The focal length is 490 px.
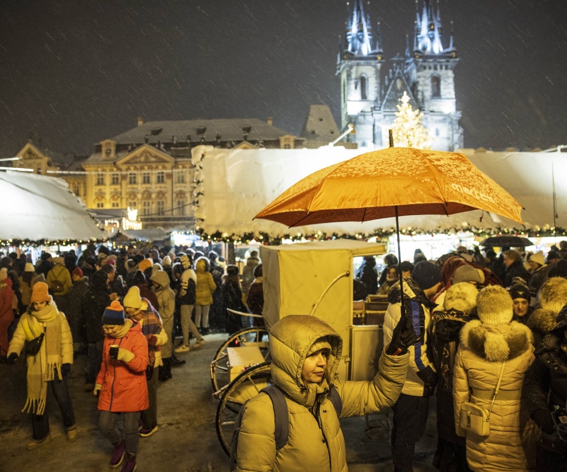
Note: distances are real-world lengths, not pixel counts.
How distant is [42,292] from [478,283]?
15.9 ft

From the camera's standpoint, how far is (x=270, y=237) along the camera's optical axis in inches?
404

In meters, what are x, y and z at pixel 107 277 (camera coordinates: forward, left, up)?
(7.77, 2.78, -0.65)

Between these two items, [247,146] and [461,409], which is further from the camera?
[247,146]

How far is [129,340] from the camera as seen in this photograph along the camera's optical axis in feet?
15.5

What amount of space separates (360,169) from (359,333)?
10.1ft

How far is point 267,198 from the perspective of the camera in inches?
423

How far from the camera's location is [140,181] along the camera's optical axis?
60.4 m

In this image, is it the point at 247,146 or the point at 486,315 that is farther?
the point at 247,146

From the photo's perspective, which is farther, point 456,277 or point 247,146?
point 247,146

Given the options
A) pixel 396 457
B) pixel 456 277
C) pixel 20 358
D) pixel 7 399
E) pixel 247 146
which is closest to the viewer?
pixel 396 457

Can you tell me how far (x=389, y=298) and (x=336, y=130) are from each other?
74.7 metres

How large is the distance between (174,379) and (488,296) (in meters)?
5.81

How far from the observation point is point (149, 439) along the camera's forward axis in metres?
5.74

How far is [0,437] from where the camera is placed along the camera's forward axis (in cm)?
588

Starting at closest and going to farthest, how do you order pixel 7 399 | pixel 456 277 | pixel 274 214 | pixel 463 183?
pixel 463 183, pixel 274 214, pixel 456 277, pixel 7 399

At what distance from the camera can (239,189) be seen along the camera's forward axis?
427 inches

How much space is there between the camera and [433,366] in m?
4.43

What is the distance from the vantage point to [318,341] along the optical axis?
2.44 m

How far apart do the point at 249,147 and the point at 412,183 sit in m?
51.9

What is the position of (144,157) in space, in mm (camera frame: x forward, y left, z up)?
(59688, 16945, 9605)

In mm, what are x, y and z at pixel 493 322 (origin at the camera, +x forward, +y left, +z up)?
(3746, -1600, -659)

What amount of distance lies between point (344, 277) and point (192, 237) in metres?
30.0
